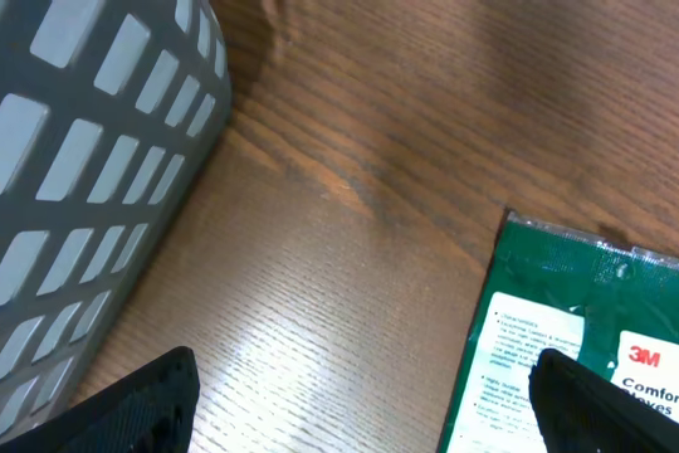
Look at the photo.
lateral correction for the teal packet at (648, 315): right
forward gap from the jaw tips along the approach axis to the teal packet: 10.2 cm
